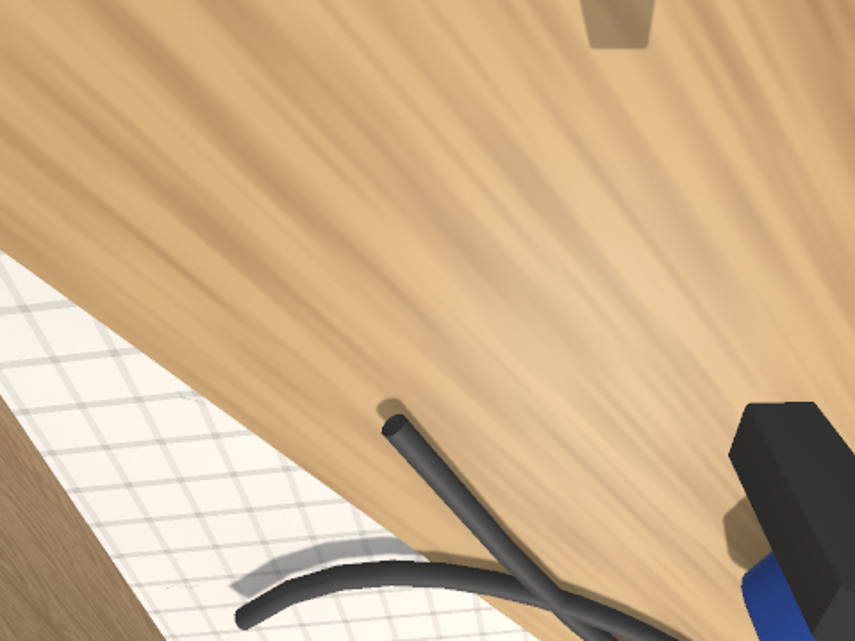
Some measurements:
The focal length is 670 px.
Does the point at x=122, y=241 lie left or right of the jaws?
Left!

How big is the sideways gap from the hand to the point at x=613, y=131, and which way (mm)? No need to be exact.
Roughly 40 millimeters to the right.

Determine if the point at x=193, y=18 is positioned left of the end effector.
Yes

